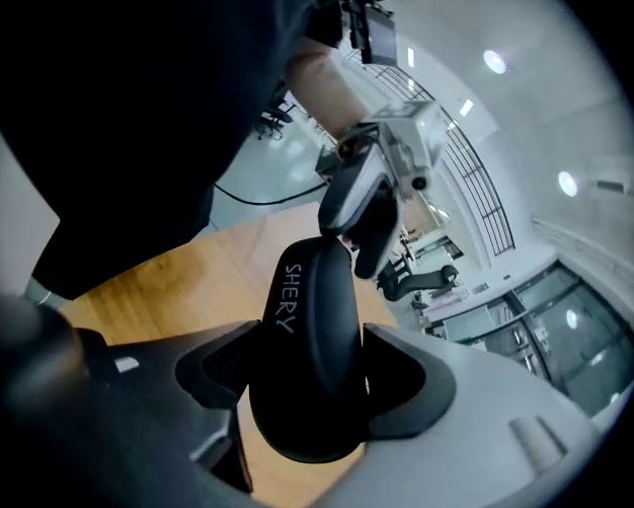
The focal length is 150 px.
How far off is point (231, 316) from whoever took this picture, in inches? 9.5
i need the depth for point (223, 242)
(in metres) 0.285
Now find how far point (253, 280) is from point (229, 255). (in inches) 2.8
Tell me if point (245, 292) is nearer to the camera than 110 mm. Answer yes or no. no
